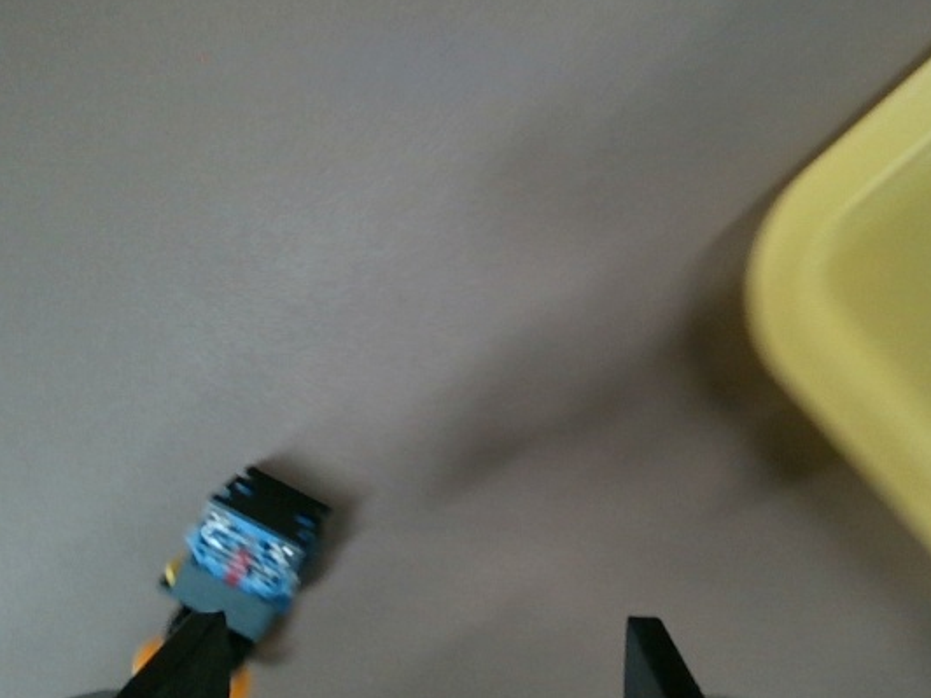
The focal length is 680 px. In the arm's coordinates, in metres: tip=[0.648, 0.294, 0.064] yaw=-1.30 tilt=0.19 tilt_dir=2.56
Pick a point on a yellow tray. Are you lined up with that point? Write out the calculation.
Yellow tray: pixel (930, 366)
Spot straight below the gripper: (472, 519)
Offset right in the picture ≈ 0.134 m
Offset up in the picture ≈ 0.055 m
Picture right, in the arm's axes = (cos(yaw), sin(yaw)) = (cos(-1.30), sin(-1.30)) = (0.267, -0.964)
Picture up, in the arm's axes = (-sin(yaw), cos(yaw)) = (0.964, 0.267)
Move = offset right × picture right + offset up × picture up = 0.134 × (0.267, -0.964) + 0.055 × (0.964, 0.267) = (0.089, -0.114) m
Goal = tip + move = (0.648, 0.294) + (0.089, -0.114) = (0.737, 0.180) m
Length of the move = √(0.089² + (-0.114)²) = 0.145 m
Lined up (within 0.02 m)? 0.145 ≥ 0.02, so no
